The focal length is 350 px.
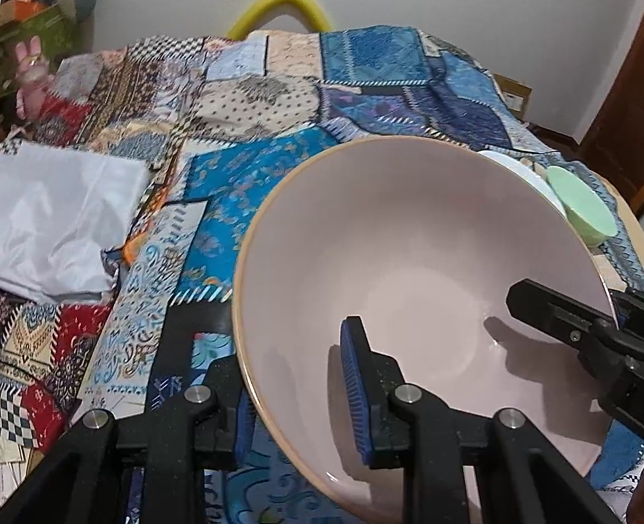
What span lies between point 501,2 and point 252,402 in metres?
1.95

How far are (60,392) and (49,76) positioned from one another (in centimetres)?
75.5

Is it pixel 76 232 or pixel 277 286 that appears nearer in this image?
pixel 277 286

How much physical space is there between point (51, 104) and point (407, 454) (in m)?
0.94

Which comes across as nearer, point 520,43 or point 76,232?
point 76,232

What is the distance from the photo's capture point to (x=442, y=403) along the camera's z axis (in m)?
0.07

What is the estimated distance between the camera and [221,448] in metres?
0.07

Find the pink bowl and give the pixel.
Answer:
(417, 272)

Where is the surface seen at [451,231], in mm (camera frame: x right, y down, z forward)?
(64, -14, 162)

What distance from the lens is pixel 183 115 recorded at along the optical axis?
674 millimetres

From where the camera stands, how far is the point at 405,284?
15.8 centimetres

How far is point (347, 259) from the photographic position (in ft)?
0.48

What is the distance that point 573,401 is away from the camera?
111 mm

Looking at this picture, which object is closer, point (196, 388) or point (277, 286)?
point (196, 388)

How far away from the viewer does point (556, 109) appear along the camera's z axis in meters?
1.74

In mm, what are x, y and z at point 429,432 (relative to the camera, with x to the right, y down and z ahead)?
(23, 37, 66)

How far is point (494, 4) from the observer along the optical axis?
47.23 inches

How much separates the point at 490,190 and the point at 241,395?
0.471ft
